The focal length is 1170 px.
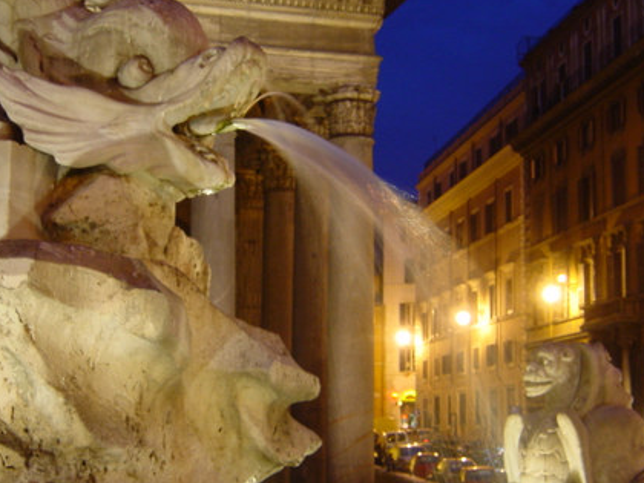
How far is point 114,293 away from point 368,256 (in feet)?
47.6

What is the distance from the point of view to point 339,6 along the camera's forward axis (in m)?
19.3

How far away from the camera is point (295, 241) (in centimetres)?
2064

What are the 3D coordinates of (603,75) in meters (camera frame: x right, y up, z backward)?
(7.79, 4.58, -33.17)

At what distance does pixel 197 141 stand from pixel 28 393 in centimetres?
139

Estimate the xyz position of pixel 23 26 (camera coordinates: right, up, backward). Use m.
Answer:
(-1.21, 0.87, -4.76)

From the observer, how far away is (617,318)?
31.4 m

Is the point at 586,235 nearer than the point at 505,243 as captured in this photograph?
Yes

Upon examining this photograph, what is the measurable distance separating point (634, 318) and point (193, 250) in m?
27.0

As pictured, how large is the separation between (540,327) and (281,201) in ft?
57.0

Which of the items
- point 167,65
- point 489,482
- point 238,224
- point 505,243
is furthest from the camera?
point 505,243

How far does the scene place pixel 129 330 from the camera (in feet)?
13.0

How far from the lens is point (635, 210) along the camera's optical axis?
31.6 meters

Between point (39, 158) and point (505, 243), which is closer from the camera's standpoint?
point (39, 158)

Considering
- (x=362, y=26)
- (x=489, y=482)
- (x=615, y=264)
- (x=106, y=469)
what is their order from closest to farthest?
1. (x=106, y=469)
2. (x=489, y=482)
3. (x=362, y=26)
4. (x=615, y=264)

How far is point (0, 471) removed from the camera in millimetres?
3802

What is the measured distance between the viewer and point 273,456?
4651 mm

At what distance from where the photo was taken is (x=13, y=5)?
4755 millimetres

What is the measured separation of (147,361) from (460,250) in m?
43.1

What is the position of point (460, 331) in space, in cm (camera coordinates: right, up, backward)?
(528, -345, -4487)

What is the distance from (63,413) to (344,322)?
1447 centimetres

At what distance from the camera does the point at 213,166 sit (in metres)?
4.81

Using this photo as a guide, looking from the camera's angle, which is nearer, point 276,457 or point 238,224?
point 276,457
